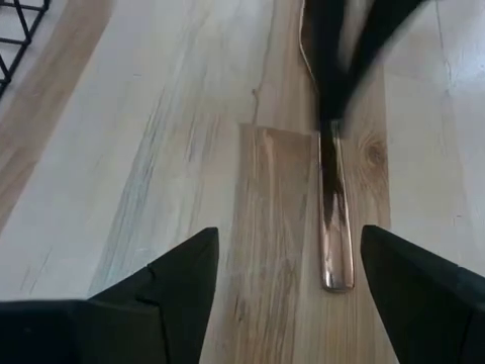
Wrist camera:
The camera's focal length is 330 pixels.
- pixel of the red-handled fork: not in the image
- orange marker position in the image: not found
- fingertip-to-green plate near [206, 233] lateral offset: not visible
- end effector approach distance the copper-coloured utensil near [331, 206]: 57 mm
